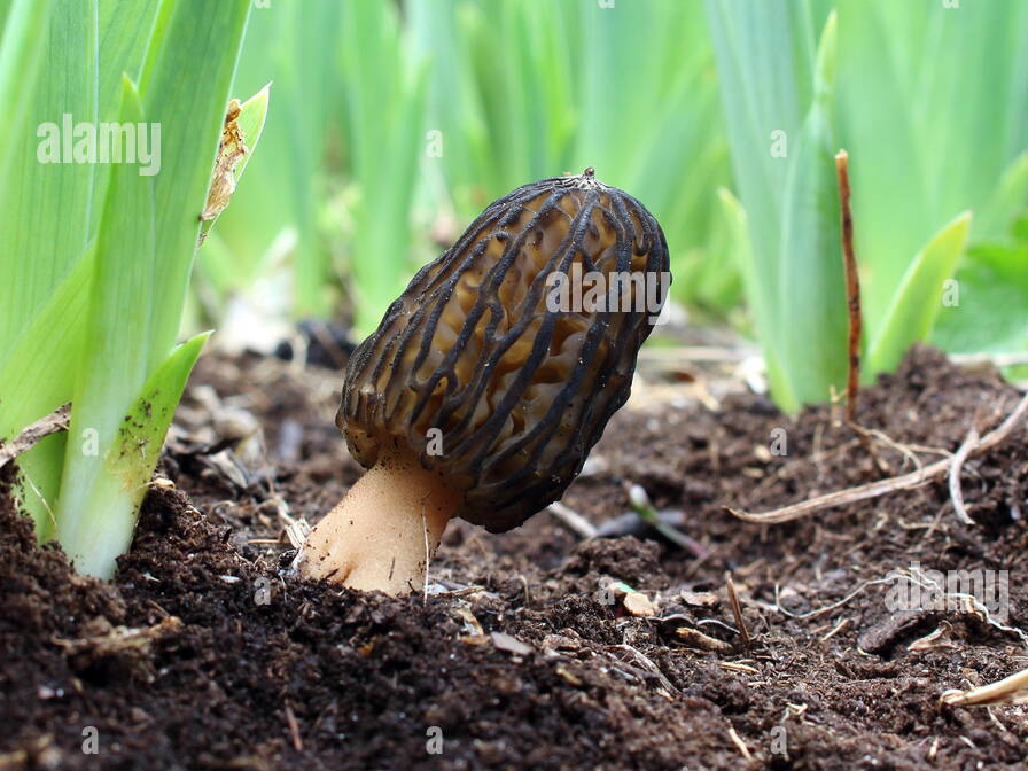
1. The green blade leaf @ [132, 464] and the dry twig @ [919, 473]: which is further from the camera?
As for the green blade leaf @ [132, 464] and the dry twig @ [919, 473], the farther away is the dry twig.
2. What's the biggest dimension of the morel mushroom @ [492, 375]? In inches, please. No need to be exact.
Lengthwise, the morel mushroom @ [492, 375] comes in at around 3 in.
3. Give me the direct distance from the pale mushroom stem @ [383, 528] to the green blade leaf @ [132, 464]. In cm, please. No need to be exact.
Between the pale mushroom stem @ [383, 528] and the green blade leaf @ [132, 464], the distance is 4 cm.
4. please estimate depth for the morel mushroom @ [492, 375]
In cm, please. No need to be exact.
The z-distance from the camera to the morel mushroom @ [492, 375] is 31 cm.
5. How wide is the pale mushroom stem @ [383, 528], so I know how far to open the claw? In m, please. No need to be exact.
The pale mushroom stem @ [383, 528] is roughly 0.02 m across.
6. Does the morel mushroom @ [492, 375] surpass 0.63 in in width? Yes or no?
Yes
